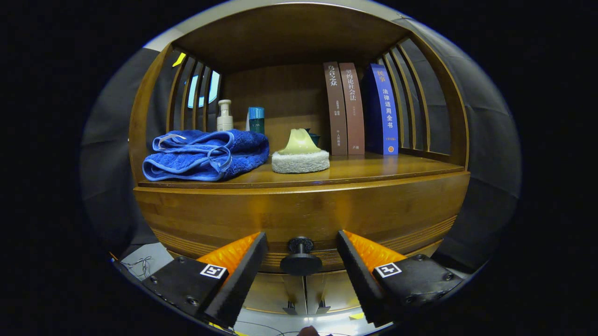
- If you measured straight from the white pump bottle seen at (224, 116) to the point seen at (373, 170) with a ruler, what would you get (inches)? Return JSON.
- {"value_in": 14.1}
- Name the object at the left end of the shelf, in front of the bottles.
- It is a folded blue towel.
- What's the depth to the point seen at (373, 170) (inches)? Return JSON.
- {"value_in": 6.4}
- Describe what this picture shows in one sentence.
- A two-fingered gripper with black and orange jaws faces a wooden cabinet whose open shelf holds a folded blue towel, bottles, a brush-like item and some thick books.
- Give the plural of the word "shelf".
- Shelves
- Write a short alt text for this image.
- Fisheye view of a gripper in front of a wooden cabinet with books and toiletries on its shelf.
